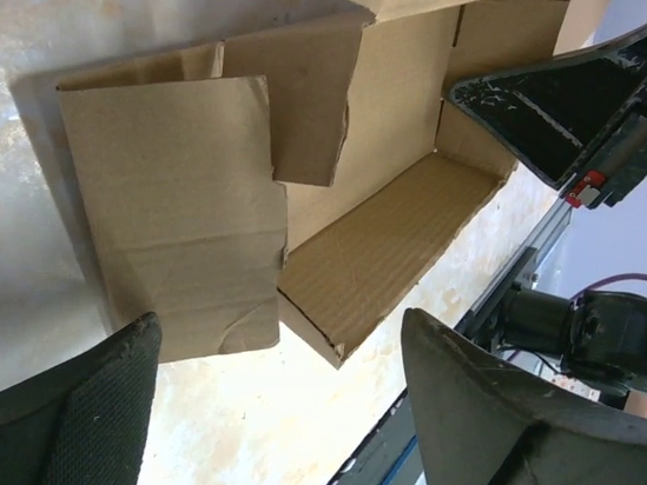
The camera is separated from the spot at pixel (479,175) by 29.4 centimeters.
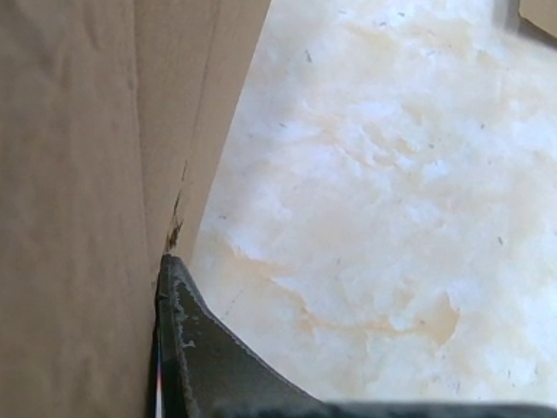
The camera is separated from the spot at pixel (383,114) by 28.6 centimeters.
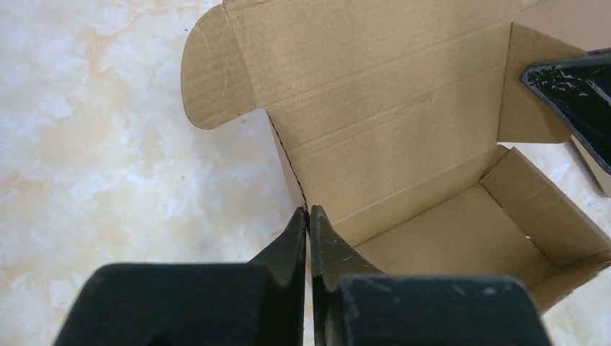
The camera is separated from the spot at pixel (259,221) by 24.0 centimeters.
